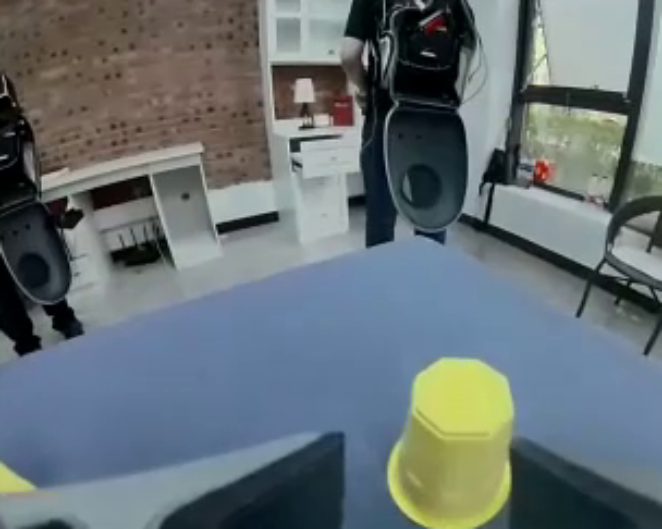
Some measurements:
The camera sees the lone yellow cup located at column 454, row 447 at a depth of 4.7 in.
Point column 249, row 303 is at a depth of 14.8 in.
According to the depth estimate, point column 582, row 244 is 62.2 in from the camera.
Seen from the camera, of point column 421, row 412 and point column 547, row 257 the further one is point column 547, row 257.
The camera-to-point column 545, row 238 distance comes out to 72.3 in.
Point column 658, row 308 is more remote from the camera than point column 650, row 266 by 8.8 in.
